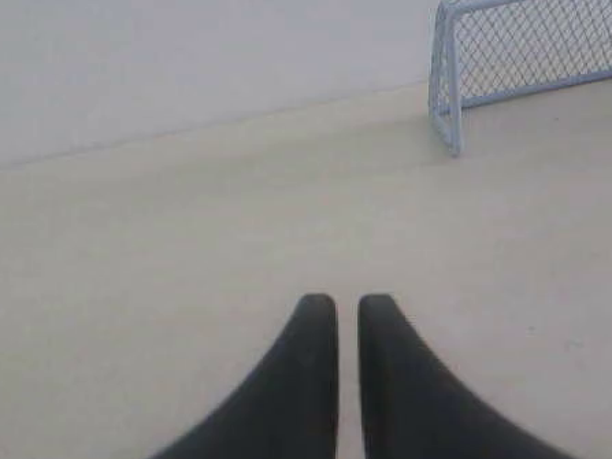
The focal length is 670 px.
Identify the one closer to the camera: point [137, 40] or point [485, 333].
Answer:
Point [485, 333].
How do point [22, 433] and the goal at pixel [567, 41] compare, which is closer to the camera?
Answer:
Point [22, 433].
how far the goal at pixel [567, 41] from point [540, 26]
No need to be exact.
Answer:
30 mm.
